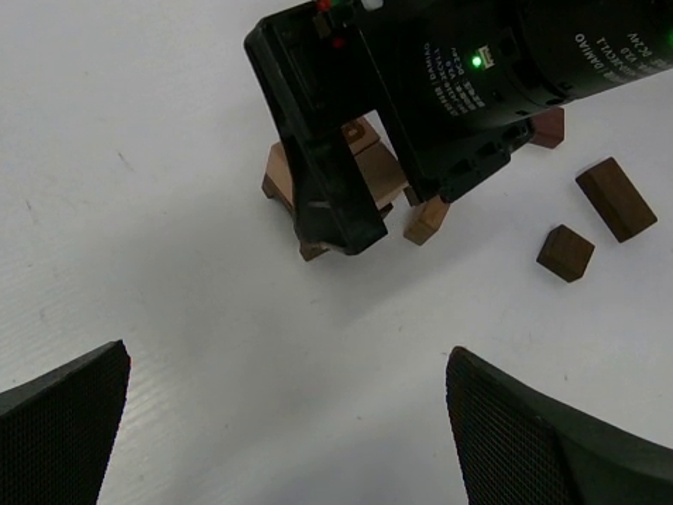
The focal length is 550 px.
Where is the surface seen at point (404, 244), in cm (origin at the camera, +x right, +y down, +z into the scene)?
(4.6, -0.5, 38.2)

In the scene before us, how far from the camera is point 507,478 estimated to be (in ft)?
0.333

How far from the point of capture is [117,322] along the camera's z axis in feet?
1.045

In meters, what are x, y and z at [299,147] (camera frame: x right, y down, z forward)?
(-0.016, -0.044, 0.234)

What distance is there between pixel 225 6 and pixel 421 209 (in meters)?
0.210

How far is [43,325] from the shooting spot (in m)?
0.307

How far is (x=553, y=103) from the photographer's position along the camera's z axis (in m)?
0.203

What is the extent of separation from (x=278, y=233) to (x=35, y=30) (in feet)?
0.710

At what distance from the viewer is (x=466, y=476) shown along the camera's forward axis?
0.418ft

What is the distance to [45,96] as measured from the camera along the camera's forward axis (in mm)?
356

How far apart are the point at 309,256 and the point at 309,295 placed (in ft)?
0.083

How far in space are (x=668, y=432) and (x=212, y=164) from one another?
0.361 m

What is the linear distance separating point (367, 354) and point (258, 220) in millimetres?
112

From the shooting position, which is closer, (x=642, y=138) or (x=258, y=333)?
(x=258, y=333)

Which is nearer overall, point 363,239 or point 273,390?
point 363,239

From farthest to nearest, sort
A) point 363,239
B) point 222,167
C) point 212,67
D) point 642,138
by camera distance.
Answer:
point 642,138
point 212,67
point 222,167
point 363,239

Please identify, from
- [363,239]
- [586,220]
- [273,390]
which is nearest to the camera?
[363,239]

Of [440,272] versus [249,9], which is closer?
[440,272]

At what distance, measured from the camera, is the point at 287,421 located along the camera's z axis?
323 millimetres

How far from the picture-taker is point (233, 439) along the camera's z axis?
0.312m

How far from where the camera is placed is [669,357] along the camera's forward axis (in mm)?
403

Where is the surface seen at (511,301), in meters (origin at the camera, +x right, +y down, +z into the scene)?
(0.121, 0.034, 0.388)

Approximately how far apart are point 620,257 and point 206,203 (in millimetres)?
305
